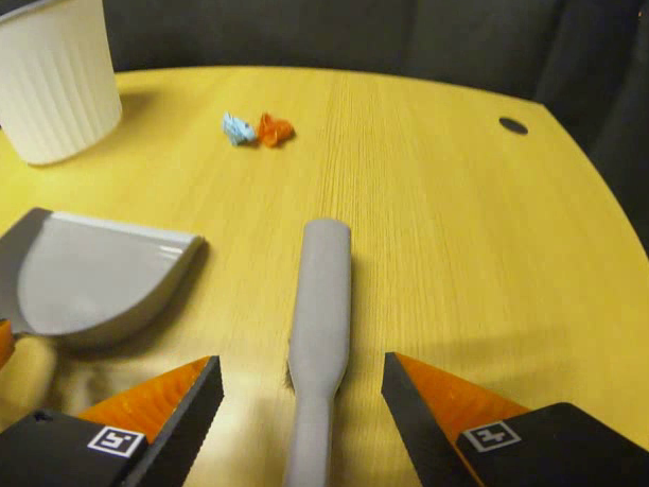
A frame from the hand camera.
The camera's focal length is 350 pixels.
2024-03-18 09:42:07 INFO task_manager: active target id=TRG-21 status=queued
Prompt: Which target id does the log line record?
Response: The log line records the target id TRG-21.

Prompt: For this image, determine the depth of the trash @ x=276, y=131. Roughly is fine.
Response: 16 in

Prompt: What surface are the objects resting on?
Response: A yellow wooden table

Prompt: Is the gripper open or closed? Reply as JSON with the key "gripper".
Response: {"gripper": "open"}

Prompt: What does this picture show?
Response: A gripper with orange and black fingers reaches toward a grey-handled tool on a yellow wooden table, with a grey dustpan, a white bin and two crumpled wads, one blue and one orange, nearby.

